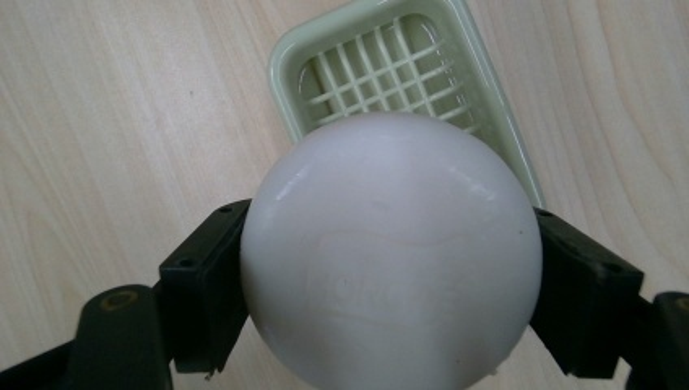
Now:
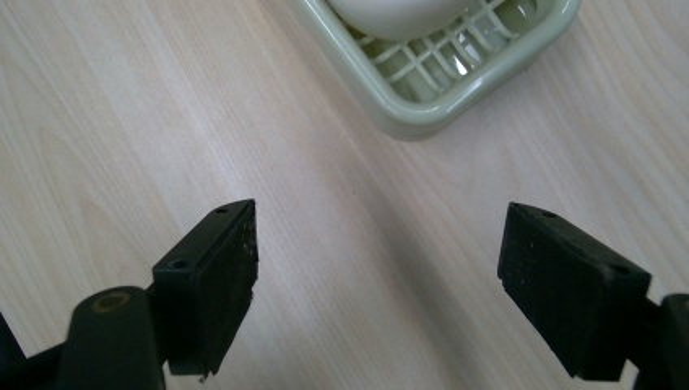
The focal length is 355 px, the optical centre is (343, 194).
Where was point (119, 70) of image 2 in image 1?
[116, 172]
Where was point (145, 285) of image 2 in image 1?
hidden
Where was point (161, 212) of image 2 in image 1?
hidden
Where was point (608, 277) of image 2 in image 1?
on the gripper
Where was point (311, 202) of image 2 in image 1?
hidden
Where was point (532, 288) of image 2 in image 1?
on the gripper
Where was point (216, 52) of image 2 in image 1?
[213, 174]
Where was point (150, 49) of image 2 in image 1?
[149, 158]
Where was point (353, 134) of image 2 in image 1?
hidden
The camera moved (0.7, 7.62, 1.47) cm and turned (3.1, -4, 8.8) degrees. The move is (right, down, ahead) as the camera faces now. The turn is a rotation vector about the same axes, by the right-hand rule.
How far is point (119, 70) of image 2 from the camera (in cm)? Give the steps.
In image 1: (116, 172)
Lens distortion: small
With the camera's turn undone = (116, 172) rotated by (-3.1, 4, -8.8) degrees = (150, 223)
Disparity in y = 223 - 70 = 153 px
Pixels from centre = 223 - 194 = 29 px
Depth = (focal length * move down - pixels from centre * move ahead) / disparity = (355 * 7.62 - 29 * 1.47) / 153 = (2705.1 - 42.63) / 153 = 2662.47 / 153 = 17.4 cm
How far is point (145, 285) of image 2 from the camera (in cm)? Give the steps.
In image 1: hidden, so can't triangulate
Depth ≈ 17.4 cm
